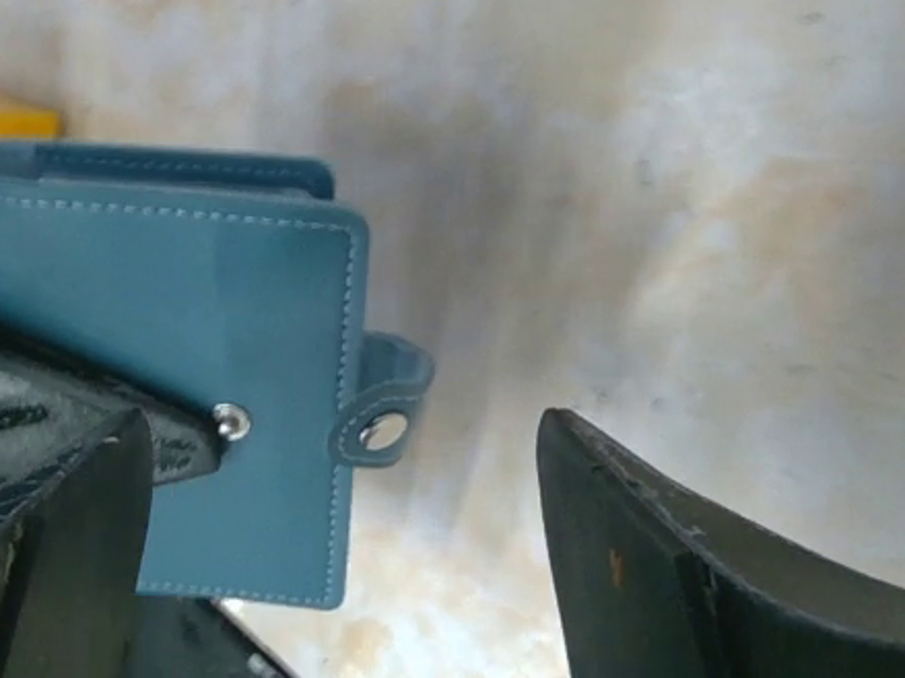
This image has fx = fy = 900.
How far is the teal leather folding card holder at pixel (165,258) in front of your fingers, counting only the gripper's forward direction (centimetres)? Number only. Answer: 3.0
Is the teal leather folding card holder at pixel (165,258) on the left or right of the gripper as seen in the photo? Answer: left
